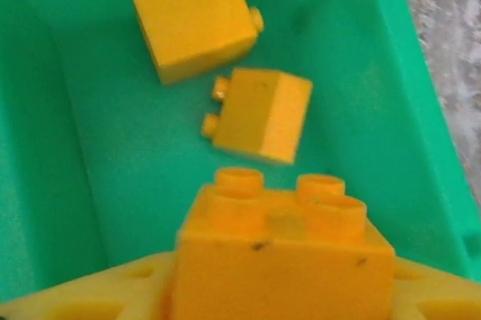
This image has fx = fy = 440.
Could you estimate how far the yellow brick at (279,291) is from the fingertips of the gripper in centimetres? Digits only.

2.9

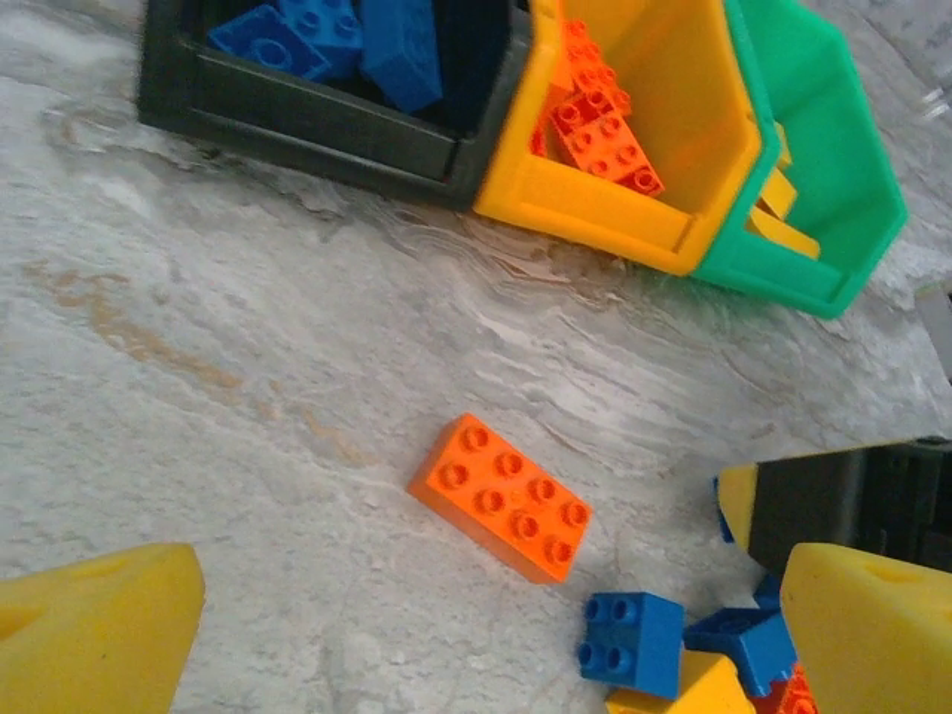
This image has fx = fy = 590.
Could you estimate how far the green bin at (826,179) is from the fingertips of the gripper in centimetres? Digits only.

36.0

